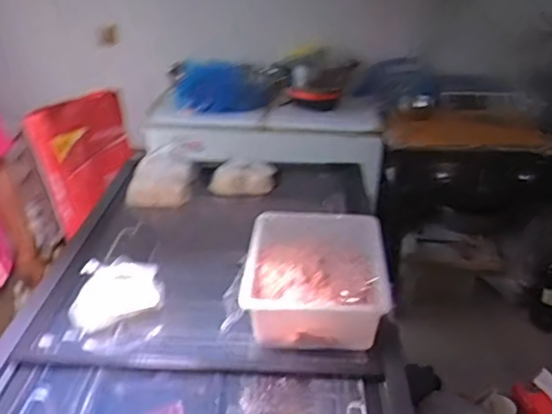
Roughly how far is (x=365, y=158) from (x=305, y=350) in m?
1.589

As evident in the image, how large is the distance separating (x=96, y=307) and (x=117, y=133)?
4.828 feet

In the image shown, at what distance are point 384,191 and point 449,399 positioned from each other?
152.4cm

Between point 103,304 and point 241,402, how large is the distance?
17.25 inches

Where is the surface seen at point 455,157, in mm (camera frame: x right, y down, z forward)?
(737, -205, 2356)

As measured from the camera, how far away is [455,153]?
2.347 metres

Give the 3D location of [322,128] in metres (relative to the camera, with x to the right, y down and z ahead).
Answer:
(0.218, -0.371, 2.698)

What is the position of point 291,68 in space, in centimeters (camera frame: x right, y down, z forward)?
(7.0, -63.1, 260.6)

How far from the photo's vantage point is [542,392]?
150.5 cm

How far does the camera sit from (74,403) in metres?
1.278

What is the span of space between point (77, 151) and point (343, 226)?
4.939 feet

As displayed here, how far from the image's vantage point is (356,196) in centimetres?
204.2

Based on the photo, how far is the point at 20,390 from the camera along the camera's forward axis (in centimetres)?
114.0

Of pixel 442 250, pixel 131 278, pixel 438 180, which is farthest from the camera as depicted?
pixel 442 250

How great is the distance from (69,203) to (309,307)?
68.63 inches

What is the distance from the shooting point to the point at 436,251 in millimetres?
2863

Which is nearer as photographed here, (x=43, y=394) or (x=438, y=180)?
(x=43, y=394)

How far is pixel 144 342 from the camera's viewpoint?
1309mm

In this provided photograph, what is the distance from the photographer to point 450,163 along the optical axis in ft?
7.817

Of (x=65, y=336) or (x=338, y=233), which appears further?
(x=338, y=233)

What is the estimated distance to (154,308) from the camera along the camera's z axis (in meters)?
1.300

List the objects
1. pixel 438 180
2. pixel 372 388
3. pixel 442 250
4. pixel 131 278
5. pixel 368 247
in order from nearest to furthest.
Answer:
1. pixel 372 388
2. pixel 131 278
3. pixel 368 247
4. pixel 438 180
5. pixel 442 250

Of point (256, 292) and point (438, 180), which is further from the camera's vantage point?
point (438, 180)
